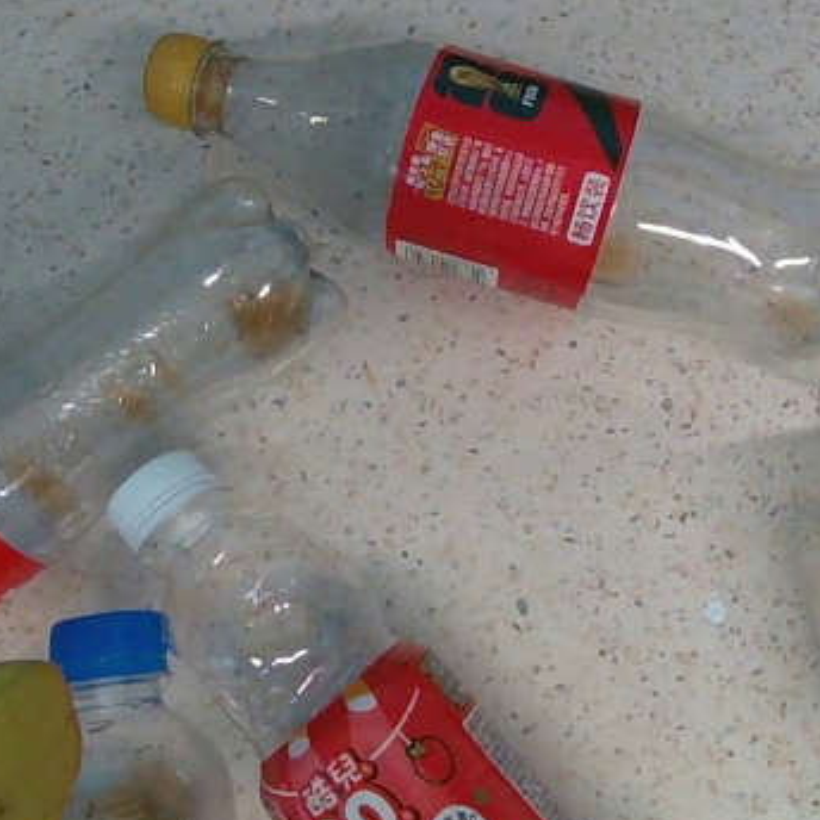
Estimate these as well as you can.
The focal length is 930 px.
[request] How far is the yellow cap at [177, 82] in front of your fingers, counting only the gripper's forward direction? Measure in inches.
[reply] 9.1 in
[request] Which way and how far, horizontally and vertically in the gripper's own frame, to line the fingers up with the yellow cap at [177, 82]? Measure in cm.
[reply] left by 11.3 cm, up by 2.4 cm
